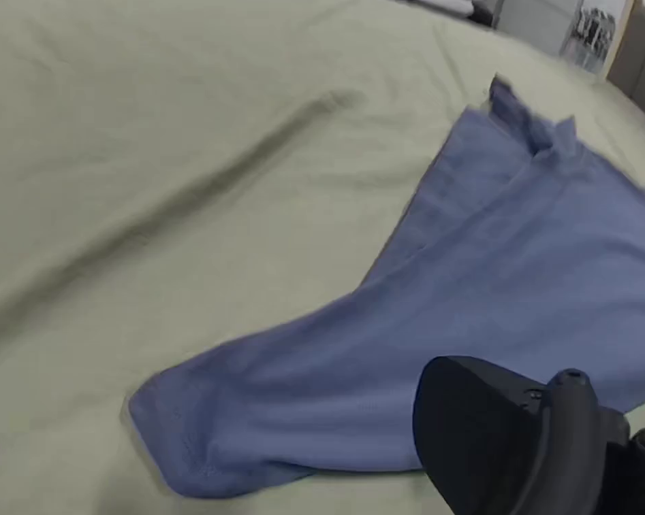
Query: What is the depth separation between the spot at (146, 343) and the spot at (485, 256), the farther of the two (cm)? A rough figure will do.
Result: 11 centimetres
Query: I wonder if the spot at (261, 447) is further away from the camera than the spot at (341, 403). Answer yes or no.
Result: No
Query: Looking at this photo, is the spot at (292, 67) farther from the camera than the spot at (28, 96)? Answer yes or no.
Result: Yes
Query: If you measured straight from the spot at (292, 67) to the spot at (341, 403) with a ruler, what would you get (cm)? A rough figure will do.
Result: 36 centimetres
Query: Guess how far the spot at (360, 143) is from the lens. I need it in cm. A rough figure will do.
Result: 33 centimetres
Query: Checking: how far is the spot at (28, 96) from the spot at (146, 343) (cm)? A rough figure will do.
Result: 26 centimetres
